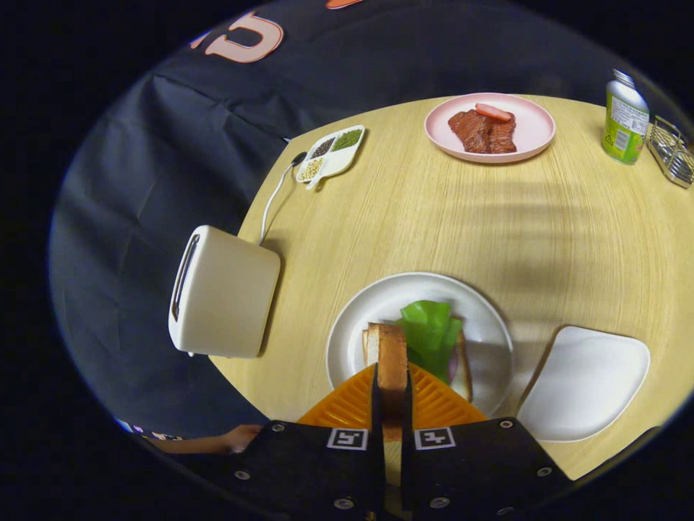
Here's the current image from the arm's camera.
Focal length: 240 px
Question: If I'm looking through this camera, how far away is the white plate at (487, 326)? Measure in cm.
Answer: 17.4 cm

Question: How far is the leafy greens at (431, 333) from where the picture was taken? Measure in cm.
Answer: 18.0 cm

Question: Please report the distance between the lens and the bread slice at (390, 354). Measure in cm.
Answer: 11.9 cm

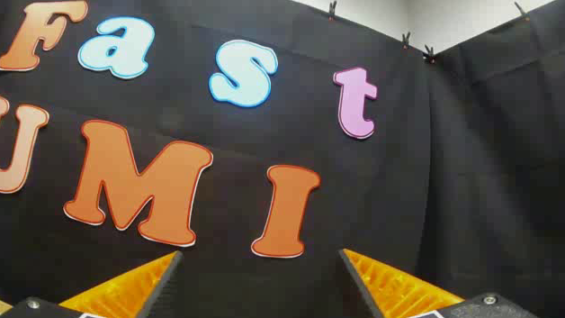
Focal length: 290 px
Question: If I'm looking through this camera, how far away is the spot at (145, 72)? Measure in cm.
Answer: 73.4 cm

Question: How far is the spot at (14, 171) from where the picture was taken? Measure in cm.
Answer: 55.4 cm

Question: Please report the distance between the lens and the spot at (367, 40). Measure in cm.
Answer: 105.6 cm

